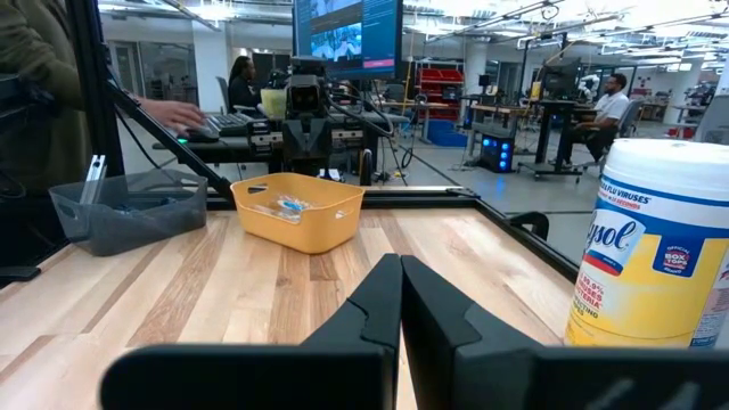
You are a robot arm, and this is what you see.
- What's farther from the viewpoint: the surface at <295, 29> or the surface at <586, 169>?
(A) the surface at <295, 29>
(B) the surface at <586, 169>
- B
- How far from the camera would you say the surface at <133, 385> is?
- 3.3 centimetres
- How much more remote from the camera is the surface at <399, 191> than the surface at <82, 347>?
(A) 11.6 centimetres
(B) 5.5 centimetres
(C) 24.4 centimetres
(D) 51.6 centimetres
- D
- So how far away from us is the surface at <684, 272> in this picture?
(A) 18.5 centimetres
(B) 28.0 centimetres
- B
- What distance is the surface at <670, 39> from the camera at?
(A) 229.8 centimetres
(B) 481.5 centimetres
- B
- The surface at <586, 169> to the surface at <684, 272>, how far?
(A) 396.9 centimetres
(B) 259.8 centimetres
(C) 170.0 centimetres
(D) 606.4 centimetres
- D
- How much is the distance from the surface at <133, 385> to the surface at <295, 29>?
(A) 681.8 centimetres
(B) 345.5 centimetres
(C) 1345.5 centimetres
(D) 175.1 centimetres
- D
